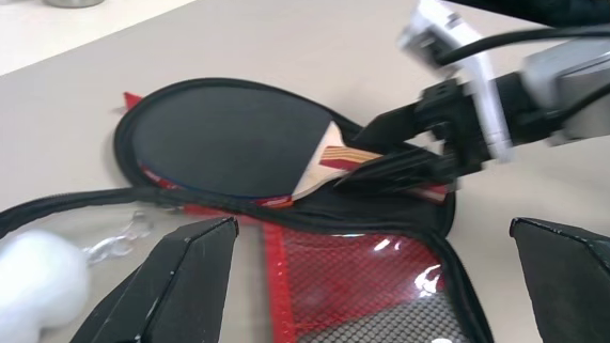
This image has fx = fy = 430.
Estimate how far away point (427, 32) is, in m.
0.237
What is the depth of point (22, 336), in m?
0.199
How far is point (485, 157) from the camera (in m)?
0.263
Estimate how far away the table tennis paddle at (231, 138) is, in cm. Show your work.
Real size ≈ 19.3 cm
Edge pixels: (125, 117), (361, 164)
Apparent size = √((361 − 125)² + (164 − 117)²) = 241 px
Depth = focal length × real size ÷ apparent size = 430 × 19.3 ÷ 241 = 34.4 cm
